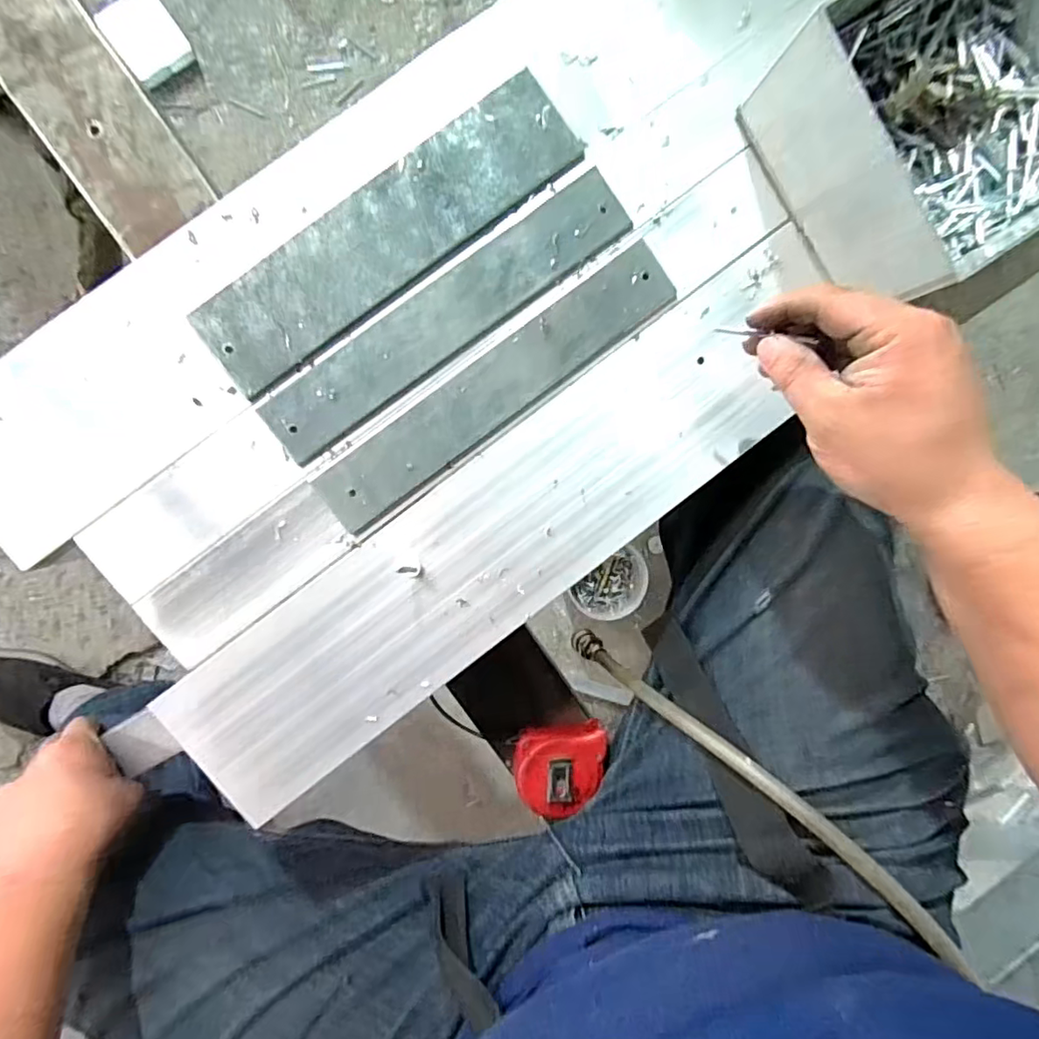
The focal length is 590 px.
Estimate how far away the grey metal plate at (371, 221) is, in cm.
34.1
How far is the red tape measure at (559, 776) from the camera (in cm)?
45.4
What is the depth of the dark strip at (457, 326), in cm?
34.7
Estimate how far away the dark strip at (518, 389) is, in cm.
35.3
